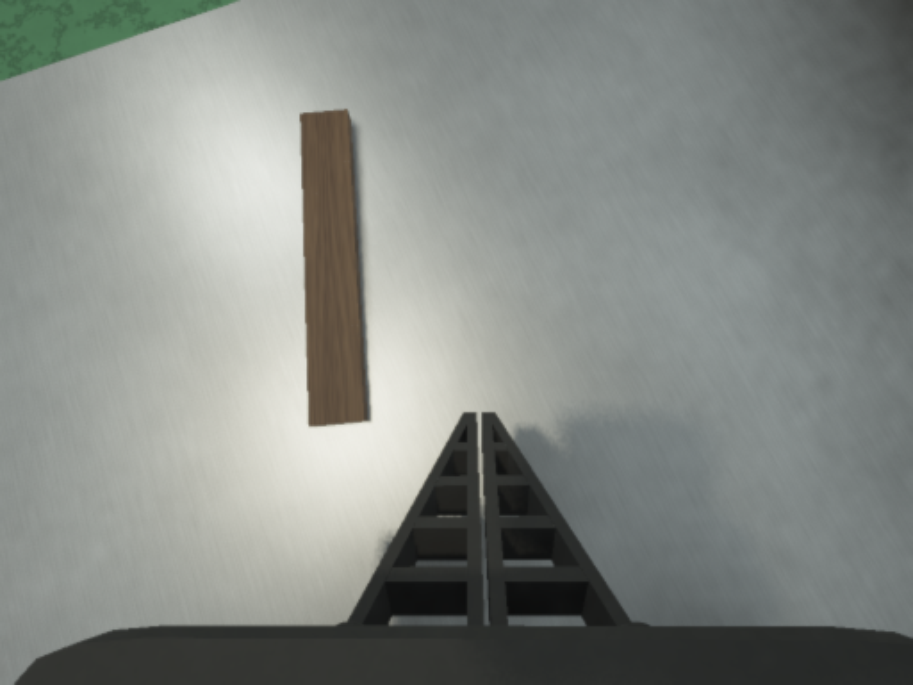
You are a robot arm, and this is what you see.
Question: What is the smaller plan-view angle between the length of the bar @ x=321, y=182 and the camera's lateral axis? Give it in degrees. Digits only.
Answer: 84

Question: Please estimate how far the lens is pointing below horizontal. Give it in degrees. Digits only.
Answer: 78

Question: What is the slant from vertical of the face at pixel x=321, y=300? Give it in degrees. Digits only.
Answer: 90

